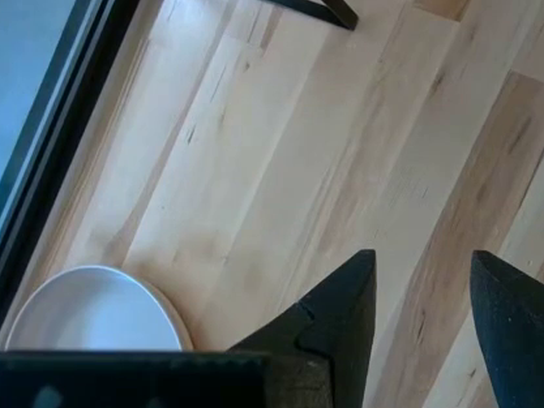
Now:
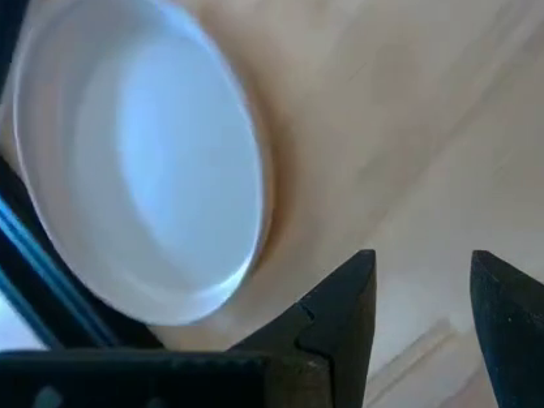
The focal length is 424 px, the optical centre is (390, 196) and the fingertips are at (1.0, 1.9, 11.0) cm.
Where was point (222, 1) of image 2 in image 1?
[151, 261]
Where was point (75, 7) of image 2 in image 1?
[54, 285]
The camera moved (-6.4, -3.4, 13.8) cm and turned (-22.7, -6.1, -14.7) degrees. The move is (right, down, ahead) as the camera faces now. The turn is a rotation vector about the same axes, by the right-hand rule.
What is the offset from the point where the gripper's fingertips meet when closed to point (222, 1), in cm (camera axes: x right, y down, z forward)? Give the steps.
Same point in image 1: (151, 261)
Lens distortion: small, but there's too little parallax to triangulate reliably
Depth by eye: about 21.0 cm
Right of the camera: about -8.4 cm
Down from the camera: about -9.8 cm
Offset = (right, down, depth) - fingertips = (-8.4, -9.8, 21.0) - (1.0, 1.9, 11.0) = (-9.4, -11.7, 10.0) cm
Between the fingers? no
